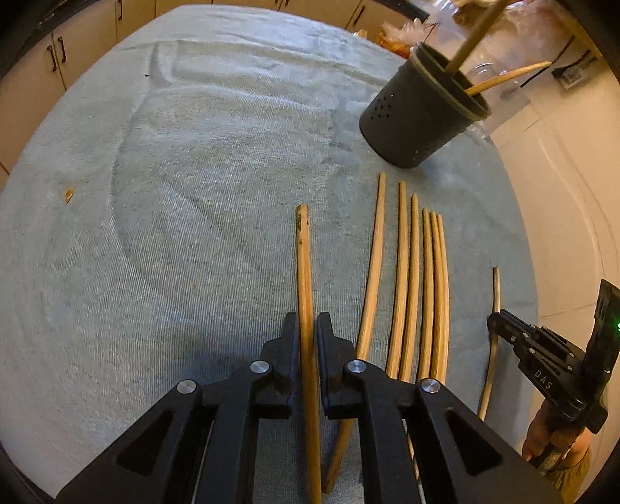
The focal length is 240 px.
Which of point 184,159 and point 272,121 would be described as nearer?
point 184,159

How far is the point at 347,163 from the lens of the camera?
17.7 centimetres

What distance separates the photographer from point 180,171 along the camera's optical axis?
131mm

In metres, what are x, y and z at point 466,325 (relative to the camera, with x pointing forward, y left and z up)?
(0.177, -0.144, -0.061)

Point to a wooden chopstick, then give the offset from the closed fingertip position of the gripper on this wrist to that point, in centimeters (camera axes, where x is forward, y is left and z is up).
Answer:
(304, 264), offset (0.8, 0.2, 3.1)

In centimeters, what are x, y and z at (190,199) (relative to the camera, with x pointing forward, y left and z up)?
(13.0, 7.2, 3.6)

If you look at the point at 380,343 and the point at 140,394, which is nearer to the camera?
the point at 140,394

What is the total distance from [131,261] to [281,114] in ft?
0.513

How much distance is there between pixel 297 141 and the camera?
0.167 meters

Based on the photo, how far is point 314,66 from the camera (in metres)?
0.211

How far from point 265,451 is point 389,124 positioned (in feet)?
0.812

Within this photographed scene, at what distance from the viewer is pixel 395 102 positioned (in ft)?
0.495

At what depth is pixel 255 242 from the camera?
5.28 inches

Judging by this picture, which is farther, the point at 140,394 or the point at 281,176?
the point at 281,176

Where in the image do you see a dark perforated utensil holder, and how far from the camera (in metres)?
[421,116], 0.143 metres

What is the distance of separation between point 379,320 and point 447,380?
0.301 feet

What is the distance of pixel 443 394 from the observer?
0.060 m

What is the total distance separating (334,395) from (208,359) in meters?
0.072

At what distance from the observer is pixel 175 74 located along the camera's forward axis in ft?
0.490
